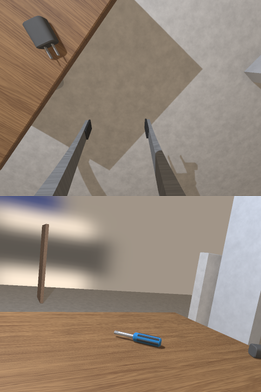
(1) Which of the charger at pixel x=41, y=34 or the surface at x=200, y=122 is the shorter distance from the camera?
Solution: the charger at pixel x=41, y=34
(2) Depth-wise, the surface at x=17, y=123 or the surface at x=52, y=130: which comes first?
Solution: the surface at x=17, y=123
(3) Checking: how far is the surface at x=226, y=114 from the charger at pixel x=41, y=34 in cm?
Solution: 128.4 cm
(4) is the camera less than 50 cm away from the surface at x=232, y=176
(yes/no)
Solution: no
